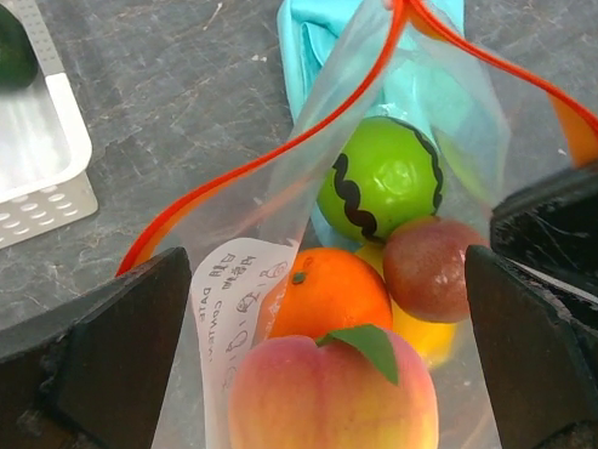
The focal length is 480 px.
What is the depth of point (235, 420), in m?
0.17
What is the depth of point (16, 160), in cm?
32.2
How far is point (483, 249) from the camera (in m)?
0.14
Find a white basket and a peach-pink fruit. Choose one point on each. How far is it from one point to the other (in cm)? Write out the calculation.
White basket: at (13, 153), depth ≈ 32.3 cm
Peach-pink fruit: at (318, 420), depth ≈ 15.4 cm
Difference in the image plane ≈ 23.8 cm
Depth difference = 32.3 - 15.4 = 16.9 cm
Distance = sqrt(difference in the image plane^2 + depth difference^2) = sqrt(23.8^2 + 16.9^2) = 29.2 cm
